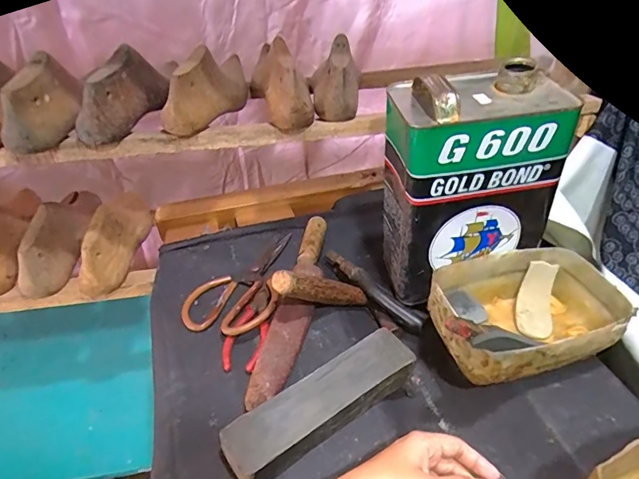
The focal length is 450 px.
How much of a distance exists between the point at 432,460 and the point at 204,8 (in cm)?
80.5

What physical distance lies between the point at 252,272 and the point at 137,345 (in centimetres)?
37.0

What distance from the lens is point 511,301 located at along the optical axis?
531 mm

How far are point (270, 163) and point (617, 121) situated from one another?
698 millimetres

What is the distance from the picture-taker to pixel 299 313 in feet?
1.694

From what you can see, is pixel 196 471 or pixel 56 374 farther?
pixel 56 374

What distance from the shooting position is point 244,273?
0.576m

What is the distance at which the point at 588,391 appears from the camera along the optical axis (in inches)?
17.44

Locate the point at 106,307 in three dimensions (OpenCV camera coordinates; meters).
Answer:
(-0.406, 0.129, 0.857)

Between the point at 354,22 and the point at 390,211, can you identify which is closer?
the point at 390,211

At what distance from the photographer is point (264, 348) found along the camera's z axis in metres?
0.478

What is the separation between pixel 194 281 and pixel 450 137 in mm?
359

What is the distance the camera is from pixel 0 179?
85.4 centimetres

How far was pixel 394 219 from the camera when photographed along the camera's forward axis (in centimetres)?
52.3

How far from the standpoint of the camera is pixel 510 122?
1.329 ft

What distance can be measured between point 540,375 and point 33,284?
62.0 cm

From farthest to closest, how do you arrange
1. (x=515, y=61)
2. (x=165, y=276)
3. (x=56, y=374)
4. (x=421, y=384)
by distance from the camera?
(x=56, y=374) > (x=165, y=276) > (x=421, y=384) > (x=515, y=61)

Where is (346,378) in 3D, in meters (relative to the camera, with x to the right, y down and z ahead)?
(0.026, 0.134, 0.432)

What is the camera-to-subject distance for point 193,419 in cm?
43.4

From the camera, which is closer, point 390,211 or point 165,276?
point 390,211

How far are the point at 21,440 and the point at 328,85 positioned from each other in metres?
0.700

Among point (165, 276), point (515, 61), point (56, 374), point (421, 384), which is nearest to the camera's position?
point (515, 61)

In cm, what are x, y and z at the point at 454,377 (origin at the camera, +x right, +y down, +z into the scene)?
(14.6, 14.9, 48.8)
